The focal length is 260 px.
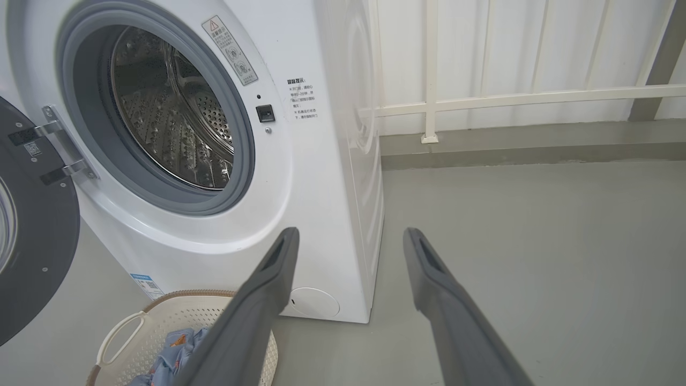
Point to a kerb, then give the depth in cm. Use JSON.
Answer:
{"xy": [536, 150], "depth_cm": 100.2}

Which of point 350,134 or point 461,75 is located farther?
point 461,75

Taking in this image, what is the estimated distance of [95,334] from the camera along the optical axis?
24.98 inches

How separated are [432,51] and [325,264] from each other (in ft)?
2.941

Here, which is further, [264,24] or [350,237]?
[350,237]

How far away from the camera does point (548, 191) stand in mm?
852

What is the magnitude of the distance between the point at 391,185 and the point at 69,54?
91.5cm

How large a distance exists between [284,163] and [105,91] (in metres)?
0.360

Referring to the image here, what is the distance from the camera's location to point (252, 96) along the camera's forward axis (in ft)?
1.096

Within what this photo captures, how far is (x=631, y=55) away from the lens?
856mm

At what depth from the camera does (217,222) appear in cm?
47.8

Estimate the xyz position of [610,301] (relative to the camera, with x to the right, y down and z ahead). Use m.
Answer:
(0.535, 0.217, 0.501)

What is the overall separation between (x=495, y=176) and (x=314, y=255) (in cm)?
84.9

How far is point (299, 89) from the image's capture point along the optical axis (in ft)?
0.984

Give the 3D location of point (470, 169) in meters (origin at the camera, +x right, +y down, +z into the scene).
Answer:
(0.514, -0.090, 1.061)

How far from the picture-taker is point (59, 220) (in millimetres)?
425

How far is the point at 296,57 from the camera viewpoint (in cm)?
28.2

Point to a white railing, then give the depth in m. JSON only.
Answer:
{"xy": [509, 99], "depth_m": 0.994}

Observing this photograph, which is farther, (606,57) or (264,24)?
(606,57)
